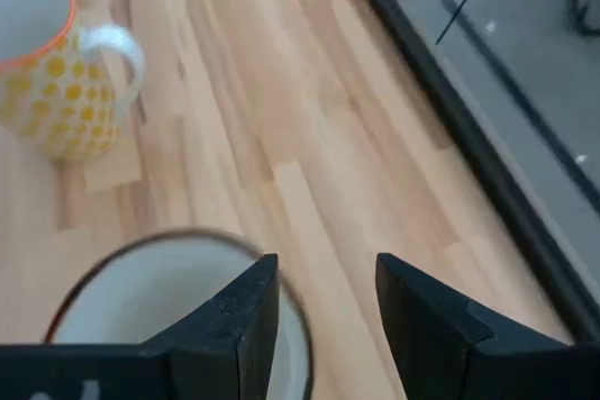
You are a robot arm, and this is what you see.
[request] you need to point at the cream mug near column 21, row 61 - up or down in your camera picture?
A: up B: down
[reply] A
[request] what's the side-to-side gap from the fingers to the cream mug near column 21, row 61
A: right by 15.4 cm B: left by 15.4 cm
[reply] B
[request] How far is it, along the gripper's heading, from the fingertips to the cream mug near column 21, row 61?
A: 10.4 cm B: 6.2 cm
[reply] A
